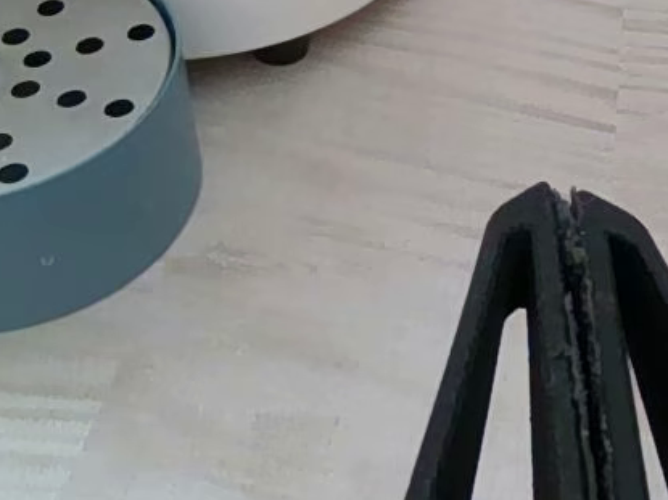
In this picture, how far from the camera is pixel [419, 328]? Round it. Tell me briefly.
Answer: From where the picture was taken, pixel [419, 328] is about 30 cm away.
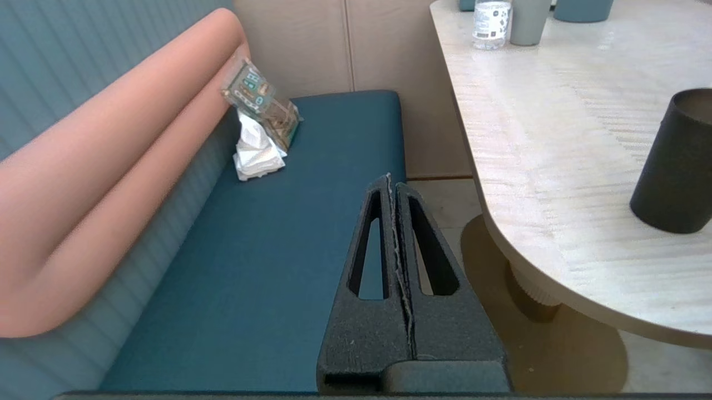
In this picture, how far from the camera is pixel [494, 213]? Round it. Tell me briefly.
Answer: From where the picture was taken, pixel [494, 213] is about 38 cm away.
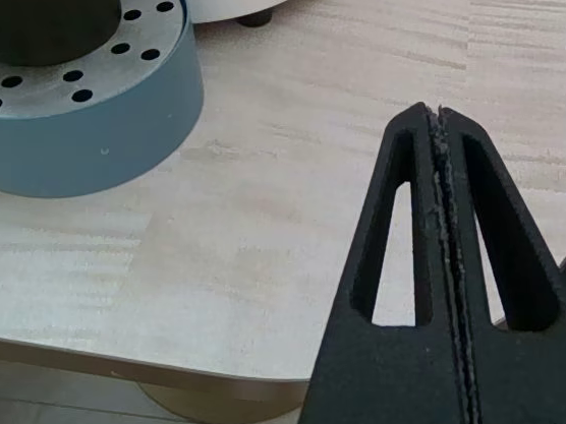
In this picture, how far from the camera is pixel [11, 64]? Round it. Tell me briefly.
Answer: From where the picture was taken, pixel [11, 64] is about 29 cm away.
